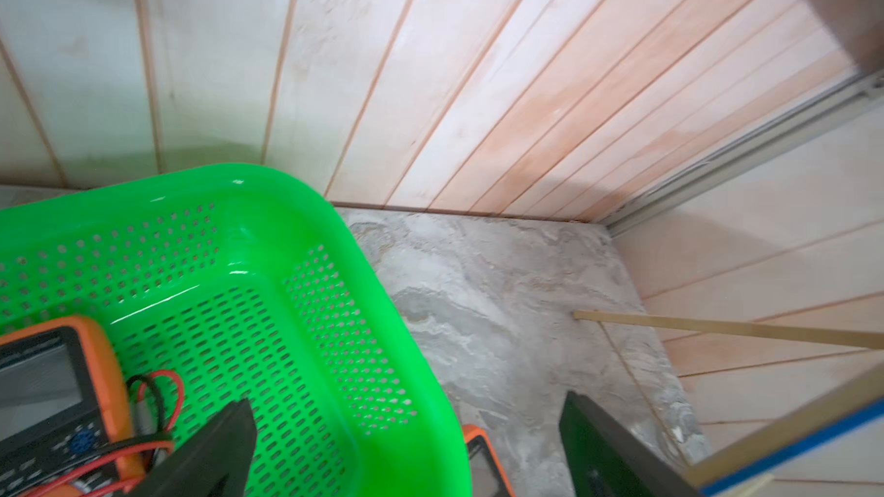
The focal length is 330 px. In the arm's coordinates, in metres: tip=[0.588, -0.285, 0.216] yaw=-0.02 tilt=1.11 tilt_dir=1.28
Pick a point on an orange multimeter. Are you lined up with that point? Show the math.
Orange multimeter: at (37, 390)
Going straight down, the gripper lands at: (286, 435)
Gap right in the image ≈ -0.133 m
Gap up in the image ≈ 0.015 m
Image right, in the arm's axes = (cos(yaw), sin(yaw)) = (cos(-0.02), sin(-0.02)) = (1.000, -0.020)
Image up, in the arm's axes = (-sin(yaw), cos(yaw)) = (0.020, 1.000)
Move = gap right × image right + gap up × image up = -0.133 × (1.000, -0.020) + 0.015 × (0.020, 1.000) = (-0.133, 0.018) m
New position = tip + move = (0.588, -0.285) + (-0.133, 0.018) = (0.455, -0.267) m
Length of the move = √((-0.133)² + 0.018²) = 0.134 m
Lined up (within 0.02 m)? 0.134 ≥ 0.02, so no
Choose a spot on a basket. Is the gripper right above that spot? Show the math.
Basket: at (219, 272)
Going straight down, the gripper lands at: (286, 435)
Gap right in the image ≈ -0.072 m
Gap up in the image ≈ 0.103 m
Image right, in the arm's axes = (cos(yaw), sin(yaw)) = (cos(-0.02), sin(-0.02)) = (1.000, -0.020)
Image up, in the arm's axes = (-sin(yaw), cos(yaw)) = (0.020, 1.000)
Move = gap right × image right + gap up × image up = -0.072 × (1.000, -0.020) + 0.103 × (0.020, 1.000) = (-0.070, 0.104) m
New position = tip + move = (0.588, -0.285) + (-0.070, 0.104) = (0.518, -0.181) m
Length of the move = √((-0.070)² + 0.104²) = 0.125 m
Lined up (within 0.02 m)? 0.125 ≥ 0.02, so no
